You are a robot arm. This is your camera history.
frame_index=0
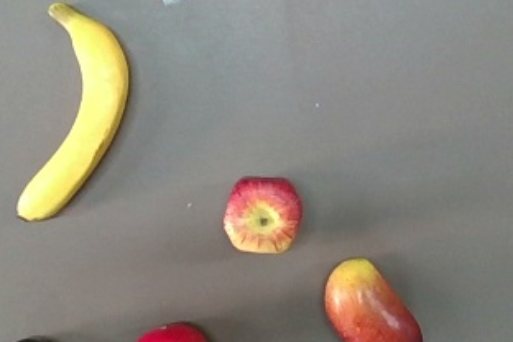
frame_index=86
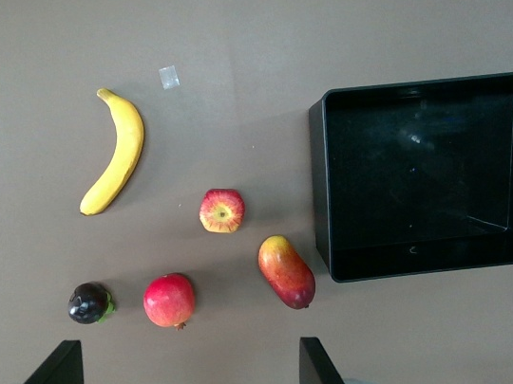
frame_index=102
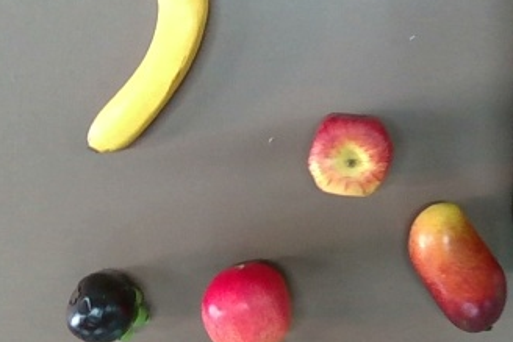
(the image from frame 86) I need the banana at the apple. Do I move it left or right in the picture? right
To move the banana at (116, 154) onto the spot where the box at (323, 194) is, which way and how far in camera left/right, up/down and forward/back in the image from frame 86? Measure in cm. right 28.5 cm, then down 5.9 cm, then back 4.1 cm
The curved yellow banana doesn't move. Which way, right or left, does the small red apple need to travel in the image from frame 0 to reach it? left
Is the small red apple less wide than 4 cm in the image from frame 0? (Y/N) N
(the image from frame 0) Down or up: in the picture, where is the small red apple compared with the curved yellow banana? down
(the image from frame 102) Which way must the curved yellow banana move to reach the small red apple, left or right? right
